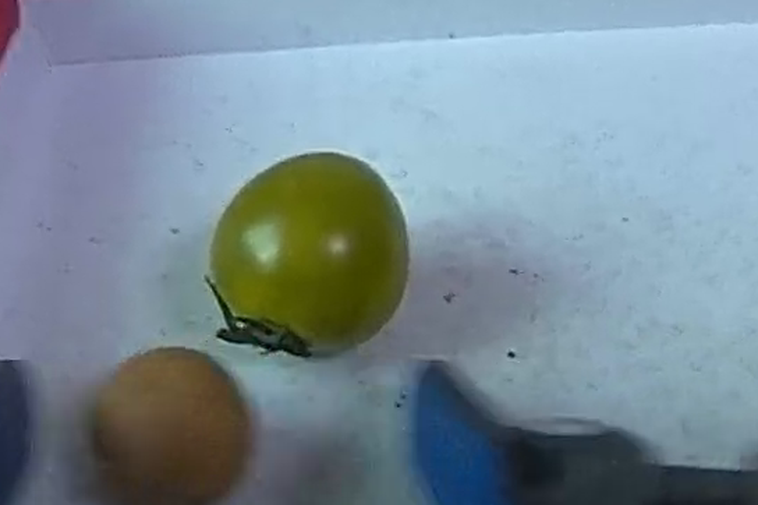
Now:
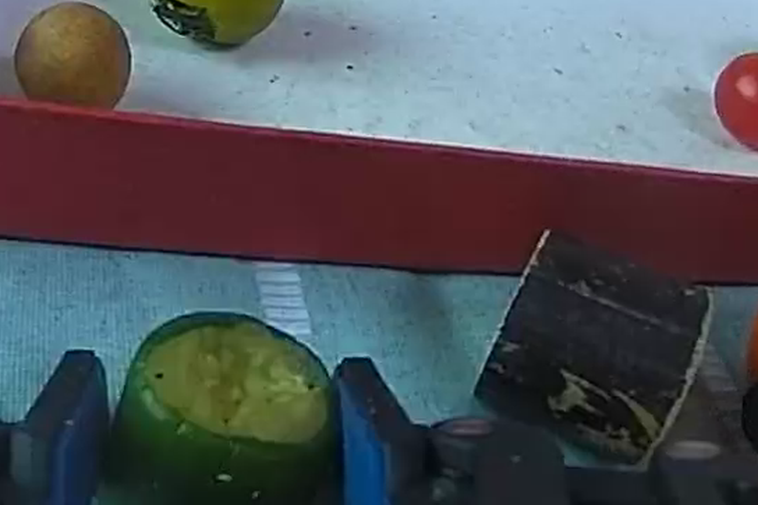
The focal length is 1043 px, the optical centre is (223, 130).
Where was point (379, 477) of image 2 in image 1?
on the gripper
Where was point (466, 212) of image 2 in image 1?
out of view
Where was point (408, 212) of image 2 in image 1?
out of view
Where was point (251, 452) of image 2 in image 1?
out of view
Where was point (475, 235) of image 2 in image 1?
out of view
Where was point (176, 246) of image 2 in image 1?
out of view
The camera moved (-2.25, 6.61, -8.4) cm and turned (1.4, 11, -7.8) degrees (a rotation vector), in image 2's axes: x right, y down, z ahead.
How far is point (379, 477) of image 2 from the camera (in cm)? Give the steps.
Match in image 1: it moves with the camera, so can't triangulate
Depth by eye: about 10.5 cm
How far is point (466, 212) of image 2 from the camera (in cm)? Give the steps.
Match in image 1: out of view, so can't triangulate
Depth by eye: about 19.8 cm
